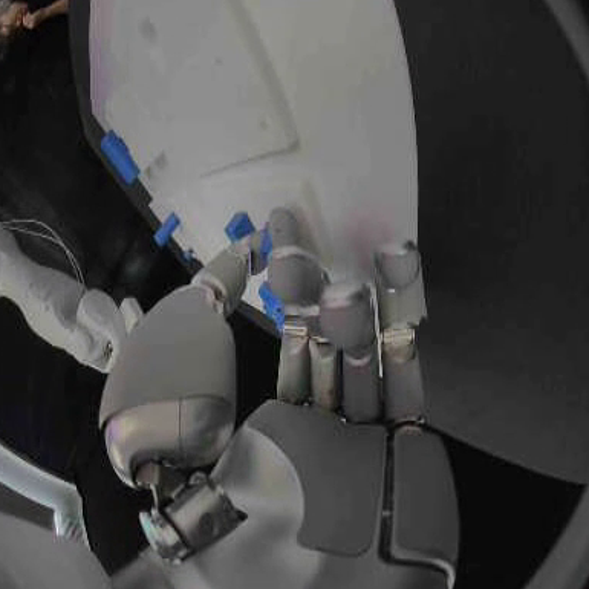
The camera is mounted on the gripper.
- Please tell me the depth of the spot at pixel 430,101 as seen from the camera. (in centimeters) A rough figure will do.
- 5cm
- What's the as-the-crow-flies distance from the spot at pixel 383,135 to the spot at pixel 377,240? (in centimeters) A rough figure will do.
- 5cm
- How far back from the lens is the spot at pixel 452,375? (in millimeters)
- 164mm
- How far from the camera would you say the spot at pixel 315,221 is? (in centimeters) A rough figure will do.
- 12cm
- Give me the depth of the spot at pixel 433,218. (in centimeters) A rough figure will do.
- 8cm
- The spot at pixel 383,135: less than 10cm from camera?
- yes
